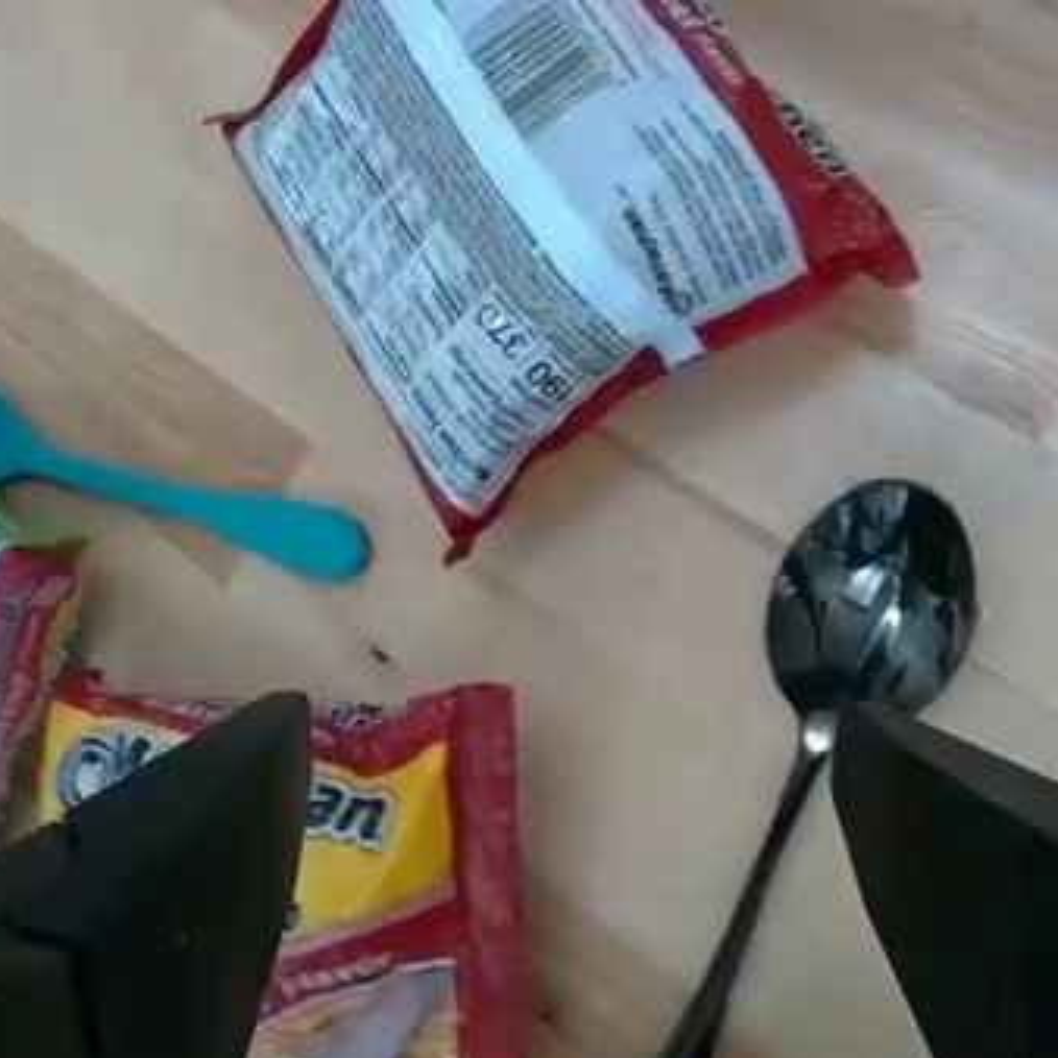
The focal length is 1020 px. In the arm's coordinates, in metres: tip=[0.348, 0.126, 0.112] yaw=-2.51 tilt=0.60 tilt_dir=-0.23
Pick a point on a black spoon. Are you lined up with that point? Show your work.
Black spoon: pixel (874, 611)
Where the gripper would land, going straight down: (765, 699)
Offset right in the picture ≈ 0.024 m
Offset up in the picture ≈ 0.017 m
Picture right, in the arm's axes = (cos(yaw), sin(yaw)) = (cos(-2.51), sin(-2.51)) = (-0.807, -0.590)
Picture up, in the arm's axes = (-sin(yaw), cos(yaw)) = (0.590, -0.807)
Move = offset right · picture right + offset up · picture up = 0.024 · (-0.807, -0.590) + 0.017 · (0.590, -0.807) = (-0.009, -0.028) m
Target = tip + move = (0.348, 0.126) + (-0.009, -0.028) = (0.339, 0.098) m
Length of the move = √((-0.009)² + (-0.028)²) = 0.029 m
Lined up (within 0.02 m)? 0.029 ≥ 0.02, so no
